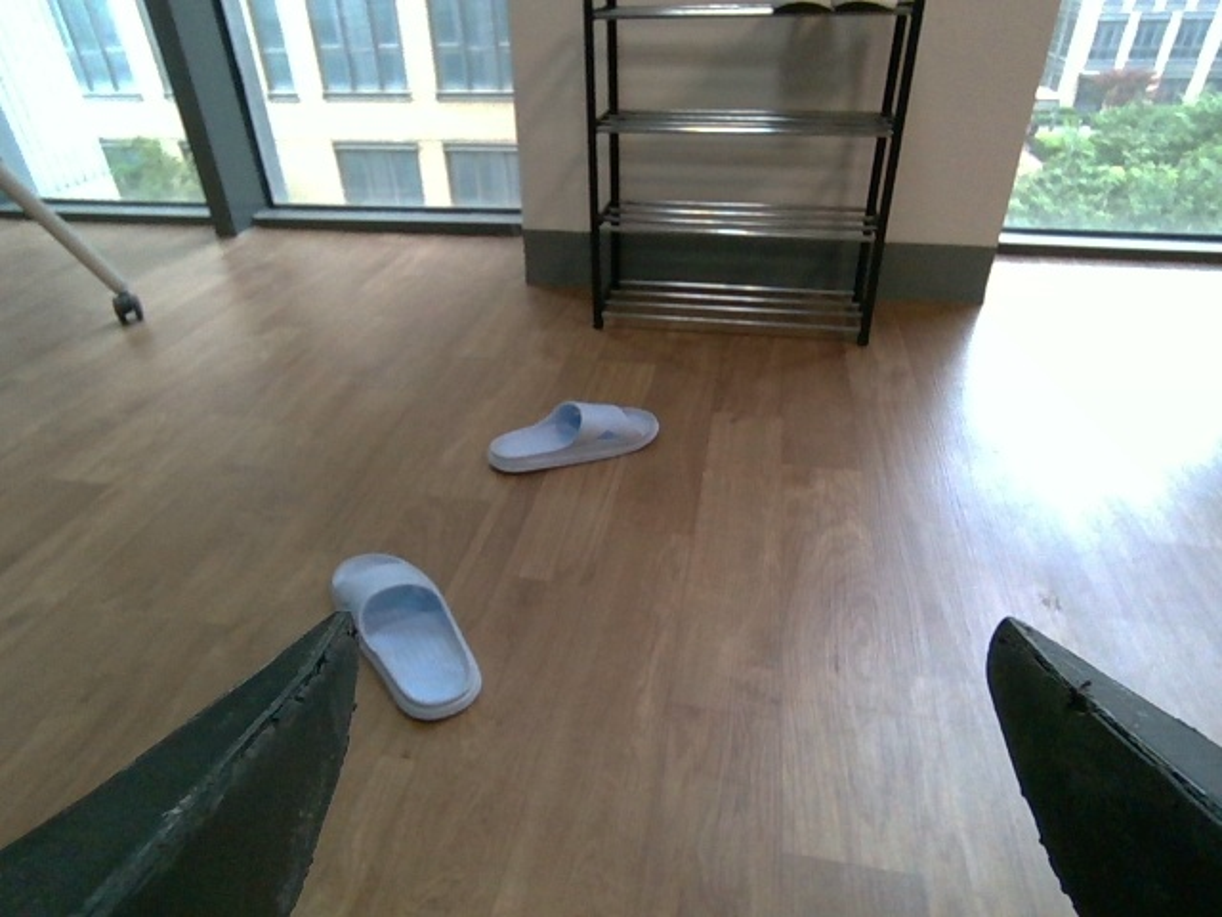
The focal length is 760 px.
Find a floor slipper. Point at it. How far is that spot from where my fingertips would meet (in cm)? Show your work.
Where the fingertips would meet: at (671, 638), depth: about 10.0 cm
Floor slipper: at (409, 635), depth: about 75.9 cm
Forward = object depth - fingertip depth = 75.9 - 10.0 = 65.9 cm
Right of the fingertips: about -21.0 cm
Down from the fingertips: about 14.5 cm
Straight-line distance = sqrt(forward^2 + right^2 + down^2) = sqrt(65.9^2 + (-21.0)^2 + 14.5^2) = 70.7 cm
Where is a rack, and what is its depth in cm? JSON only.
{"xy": [715, 310], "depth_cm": 151.7}
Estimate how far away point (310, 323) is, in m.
1.522
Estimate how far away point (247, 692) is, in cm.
8.1
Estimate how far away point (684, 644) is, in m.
0.783
